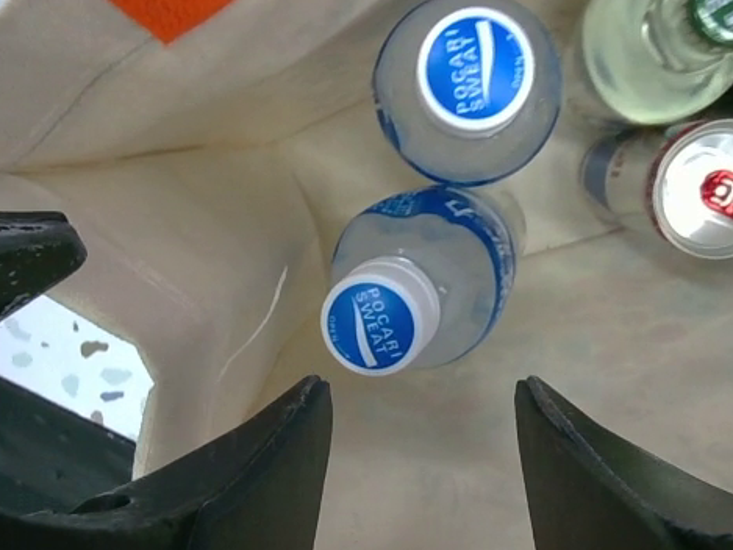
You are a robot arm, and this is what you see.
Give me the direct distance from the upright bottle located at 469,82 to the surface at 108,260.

approx. 9.6 cm

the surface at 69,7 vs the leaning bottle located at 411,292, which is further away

the leaning bottle located at 411,292

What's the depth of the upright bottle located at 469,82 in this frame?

approx. 15.3 cm

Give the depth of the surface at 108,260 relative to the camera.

approx. 14.9 cm

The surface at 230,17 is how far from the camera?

approx. 14.5 cm

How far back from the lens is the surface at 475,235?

approx. 20.1 cm

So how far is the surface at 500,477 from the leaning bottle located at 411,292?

approx. 10.1 cm

